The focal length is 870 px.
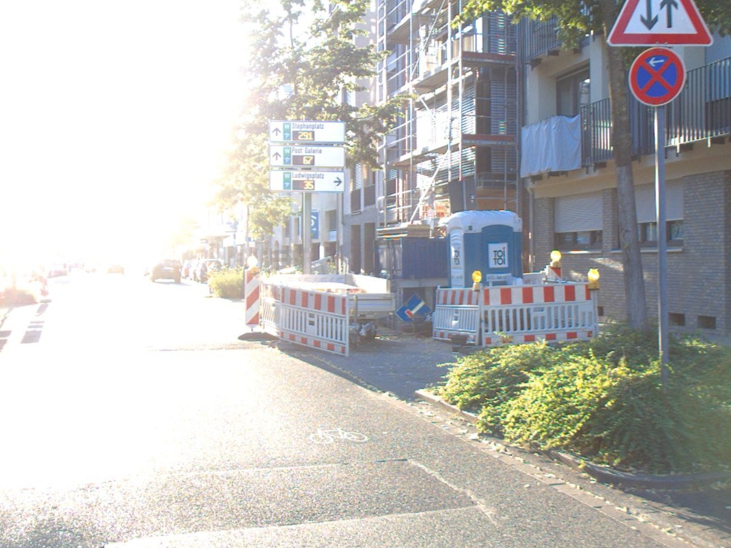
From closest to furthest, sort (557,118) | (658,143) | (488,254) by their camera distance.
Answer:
(488,254) → (658,143) → (557,118)

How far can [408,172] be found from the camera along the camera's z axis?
28.3 meters

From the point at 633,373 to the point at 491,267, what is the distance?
29.5ft

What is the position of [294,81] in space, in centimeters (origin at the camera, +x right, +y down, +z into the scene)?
(-181, -470, 2229)

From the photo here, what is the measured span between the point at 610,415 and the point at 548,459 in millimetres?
680

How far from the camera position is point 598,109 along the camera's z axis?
1874 centimetres

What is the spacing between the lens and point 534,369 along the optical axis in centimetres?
832

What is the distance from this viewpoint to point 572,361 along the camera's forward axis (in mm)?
8263

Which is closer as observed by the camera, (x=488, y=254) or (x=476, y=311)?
(x=476, y=311)

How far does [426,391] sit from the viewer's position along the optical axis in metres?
9.69

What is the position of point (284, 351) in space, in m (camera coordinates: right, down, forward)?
(-1.35, 1.24, 14.69)

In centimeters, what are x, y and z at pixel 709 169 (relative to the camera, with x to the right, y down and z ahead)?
(632, -184, 1559)

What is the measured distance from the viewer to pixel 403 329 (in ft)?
58.8

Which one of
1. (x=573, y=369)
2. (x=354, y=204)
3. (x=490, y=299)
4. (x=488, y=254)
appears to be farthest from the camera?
(x=354, y=204)

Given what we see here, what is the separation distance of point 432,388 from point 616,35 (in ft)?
16.9

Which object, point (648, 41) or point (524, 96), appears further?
point (524, 96)

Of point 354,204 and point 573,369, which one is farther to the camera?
point 354,204

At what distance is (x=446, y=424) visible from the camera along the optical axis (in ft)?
27.4

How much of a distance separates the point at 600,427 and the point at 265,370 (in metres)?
6.59

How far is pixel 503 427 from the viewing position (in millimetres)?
7660

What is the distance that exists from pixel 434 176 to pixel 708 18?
19287 mm

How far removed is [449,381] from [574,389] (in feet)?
11.2

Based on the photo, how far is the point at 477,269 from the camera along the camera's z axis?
51.9 ft
